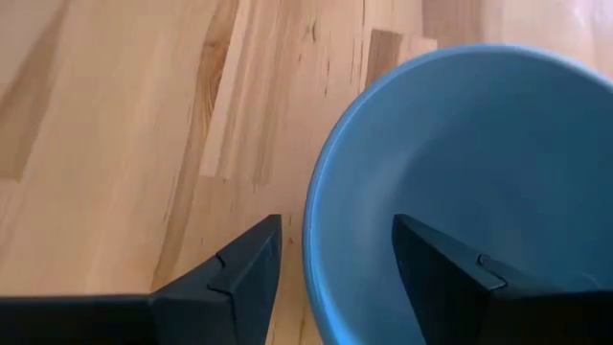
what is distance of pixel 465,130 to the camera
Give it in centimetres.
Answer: Approx. 15.0 centimetres.
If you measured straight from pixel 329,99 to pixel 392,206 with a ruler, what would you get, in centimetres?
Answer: Approx. 7.5 centimetres.
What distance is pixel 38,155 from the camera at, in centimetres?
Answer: Approx. 17.3 centimetres.
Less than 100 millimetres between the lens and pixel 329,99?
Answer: No.
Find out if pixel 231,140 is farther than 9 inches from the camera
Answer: No.
